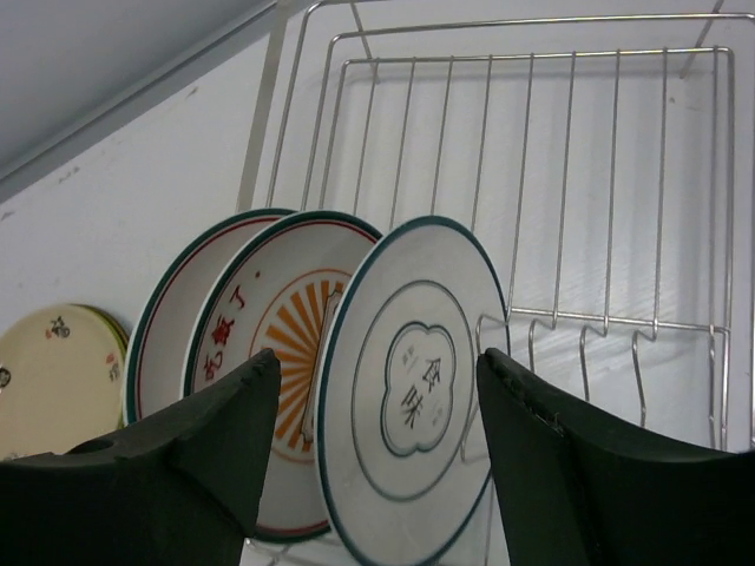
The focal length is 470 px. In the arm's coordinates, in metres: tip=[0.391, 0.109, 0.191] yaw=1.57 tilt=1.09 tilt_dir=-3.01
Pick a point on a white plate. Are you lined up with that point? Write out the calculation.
White plate: at (396, 394)
Spot straight below the gripper: (429, 373)
Offset right in the picture ≈ -0.012 m
Offset up in the picture ≈ -0.011 m
Picture right, in the arm's axes = (cos(yaw), sin(yaw)) = (cos(1.57), sin(1.57)) = (0.001, 1.000)
Picture up, in the arm's axes = (-sin(yaw), cos(yaw)) = (-1.000, 0.001)
Move = offset right × picture right + offset up × picture up = -0.012 × (0.001, 1.000) + (-0.011) × (-1.000, 0.001) = (0.011, -0.012) m
Target = tip + move = (0.391, 0.109) + (0.011, -0.012) = (0.402, 0.097) m
Length of the move = √(0.011² + (-0.012)²) = 0.016 m
Lined up (within 0.02 m)? 0.016 < 0.02, so yes
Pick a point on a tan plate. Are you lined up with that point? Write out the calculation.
Tan plate: at (61, 356)
Spot straight below the gripper: (429, 373)
Offset right in the picture ≈ -0.320 m
Offset up in the picture ≈ 0.024 m
Picture right, in the arm's axes = (cos(yaw), sin(yaw)) = (cos(1.57), sin(1.57)) = (0.001, 1.000)
Picture up, in the arm's axes = (-sin(yaw), cos(yaw)) = (-1.000, 0.001)
Move = offset right × picture right + offset up × picture up = -0.320 × (0.001, 1.000) + 0.024 × (-1.000, 0.001) = (-0.024, -0.320) m
Target = tip + move = (0.391, 0.109) + (-0.024, -0.320) = (0.367, -0.211) m
Length of the move = √((-0.024)² + (-0.320)²) = 0.321 m
Lined up (within 0.02 m)? 0.321 ≥ 0.02, so no
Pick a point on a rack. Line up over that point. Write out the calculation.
Rack: at (588, 144)
Spot straight below the gripper: (429, 373)
Offset right in the picture ≈ 0.108 m
Offset up in the picture ≈ 0.162 m
Picture right, in the arm's axes = (cos(yaw), sin(yaw)) = (cos(1.57), sin(1.57)) = (0.001, 1.000)
Picture up, in the arm's axes = (-sin(yaw), cos(yaw)) = (-1.000, 0.001)
Move = offset right × picture right + offset up × picture up = 0.108 × (0.001, 1.000) + 0.162 × (-1.000, 0.001) = (-0.162, 0.108) m
Target = tip + move = (0.391, 0.109) + (-0.162, 0.108) = (0.229, 0.217) m
Length of the move = √((-0.162)² + 0.108²) = 0.195 m
Lined up before moving (within 0.02 m)? 0.195 ≥ 0.02, so no
